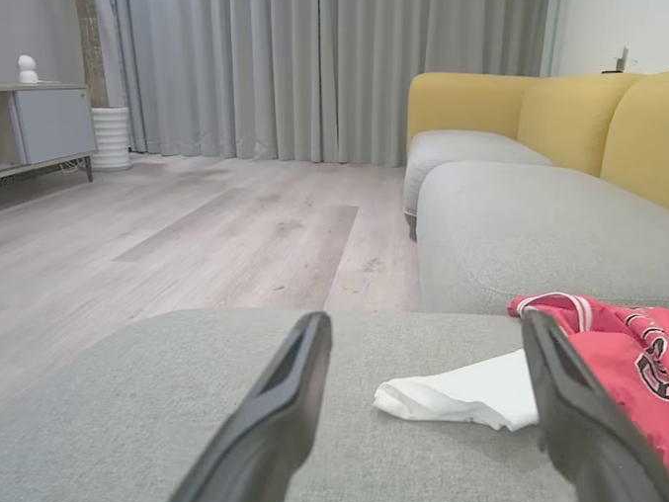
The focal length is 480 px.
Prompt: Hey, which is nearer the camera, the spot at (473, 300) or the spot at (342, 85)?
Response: the spot at (473, 300)

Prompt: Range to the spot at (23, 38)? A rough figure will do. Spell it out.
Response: two hundred eighty-six centimetres

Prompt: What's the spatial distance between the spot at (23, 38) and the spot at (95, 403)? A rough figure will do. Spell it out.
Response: three hundred thirteen centimetres

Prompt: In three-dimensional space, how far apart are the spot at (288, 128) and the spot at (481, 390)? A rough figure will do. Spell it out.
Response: three hundred sixty-two centimetres

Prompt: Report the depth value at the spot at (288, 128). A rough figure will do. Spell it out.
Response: three hundred seventy-four centimetres

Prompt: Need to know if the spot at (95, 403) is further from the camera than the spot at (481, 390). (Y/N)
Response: Y

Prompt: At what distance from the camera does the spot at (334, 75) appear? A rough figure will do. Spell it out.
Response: three hundred fifty-nine centimetres

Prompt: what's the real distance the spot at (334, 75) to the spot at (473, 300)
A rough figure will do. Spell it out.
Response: three hundred twenty-five centimetres

